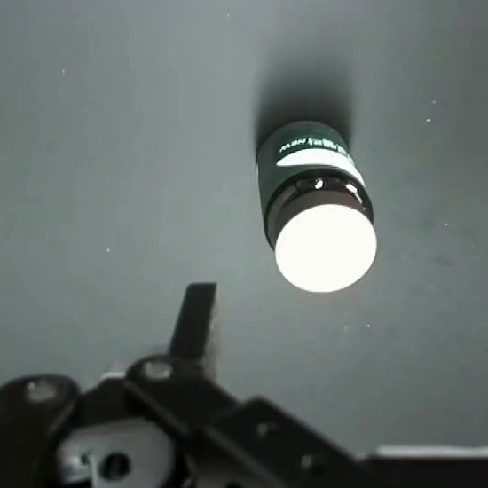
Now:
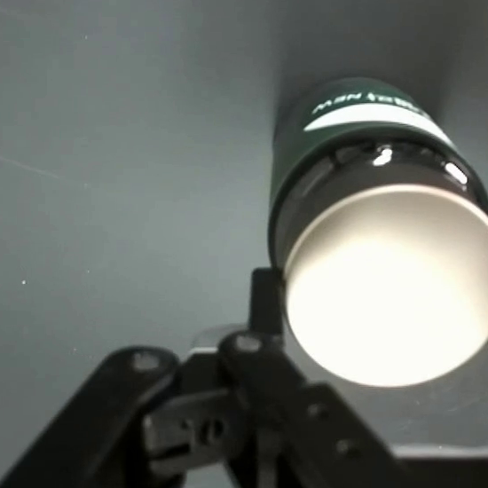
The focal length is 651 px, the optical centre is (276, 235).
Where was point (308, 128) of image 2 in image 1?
[279, 163]
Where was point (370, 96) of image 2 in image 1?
[309, 141]
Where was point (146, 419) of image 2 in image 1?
on the gripper
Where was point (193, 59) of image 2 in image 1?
[205, 111]
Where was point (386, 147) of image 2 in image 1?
[319, 179]
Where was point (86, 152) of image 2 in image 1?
[142, 167]
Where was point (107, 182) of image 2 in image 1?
[156, 183]
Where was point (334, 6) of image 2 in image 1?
[285, 77]
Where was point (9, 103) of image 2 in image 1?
[95, 142]
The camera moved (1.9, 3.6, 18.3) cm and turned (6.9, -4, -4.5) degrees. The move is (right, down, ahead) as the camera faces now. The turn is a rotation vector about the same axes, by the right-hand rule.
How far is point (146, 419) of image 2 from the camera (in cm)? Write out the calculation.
Same point in image 1: it moves with the camera, so can't triangulate
Estimated depth ≈ 10.3 cm
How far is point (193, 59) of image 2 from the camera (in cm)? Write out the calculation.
Same point in image 1: (205, 111)
Lens distortion: small
Corrected for the turn = (205, 111) rotated by (-6.9, 4, 4.5) degrees = (258, 188)
Shift in y = 188 - 59 = 129 px
Pixels from centre = 188 - 235 = -47 px
Depth = (focal length × move down - pixels from centre × move ahead) / shift = (651 × 3.6 - (-47) × 18.3) / 129 = (2343.6 - (-860.1)) / 129 = 3203.7 / 129 = 24.8 cm
